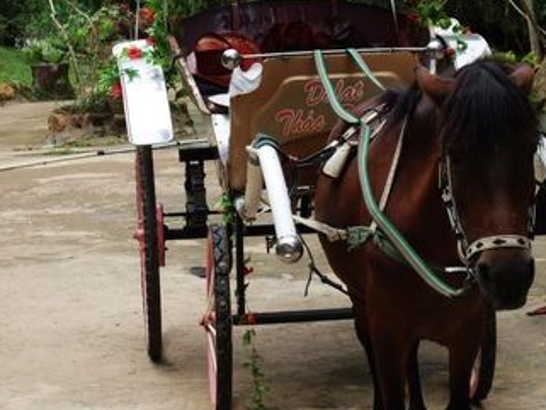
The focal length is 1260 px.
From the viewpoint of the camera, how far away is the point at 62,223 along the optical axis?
34.6ft

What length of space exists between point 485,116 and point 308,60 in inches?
77.1

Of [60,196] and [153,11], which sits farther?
[60,196]

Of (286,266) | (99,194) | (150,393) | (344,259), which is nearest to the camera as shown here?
(344,259)

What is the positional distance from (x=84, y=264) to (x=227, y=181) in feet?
11.3

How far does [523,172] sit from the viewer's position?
12.5 feet

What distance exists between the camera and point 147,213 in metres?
6.61

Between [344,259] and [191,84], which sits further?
[191,84]

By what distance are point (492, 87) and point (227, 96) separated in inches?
95.7

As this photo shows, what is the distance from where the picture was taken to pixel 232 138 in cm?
565

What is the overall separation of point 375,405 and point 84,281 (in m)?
3.72

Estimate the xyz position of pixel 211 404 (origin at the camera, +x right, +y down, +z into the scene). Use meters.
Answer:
(-0.28, 0.92, 5.89)

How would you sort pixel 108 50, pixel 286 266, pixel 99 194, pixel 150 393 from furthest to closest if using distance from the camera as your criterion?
pixel 108 50 > pixel 99 194 > pixel 286 266 > pixel 150 393

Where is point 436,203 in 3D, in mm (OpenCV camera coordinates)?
(541, -5, 4163)

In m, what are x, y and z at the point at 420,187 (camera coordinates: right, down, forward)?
(0.49, -0.06, 4.20)

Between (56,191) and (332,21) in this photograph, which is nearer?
(332,21)

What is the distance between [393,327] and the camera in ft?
14.2

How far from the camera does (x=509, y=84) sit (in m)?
3.88

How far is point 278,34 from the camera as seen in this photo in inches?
266

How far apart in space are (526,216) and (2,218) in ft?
25.6

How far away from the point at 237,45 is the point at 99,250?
331 cm

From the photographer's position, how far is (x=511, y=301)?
3.60 meters

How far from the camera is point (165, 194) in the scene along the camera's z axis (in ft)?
38.1
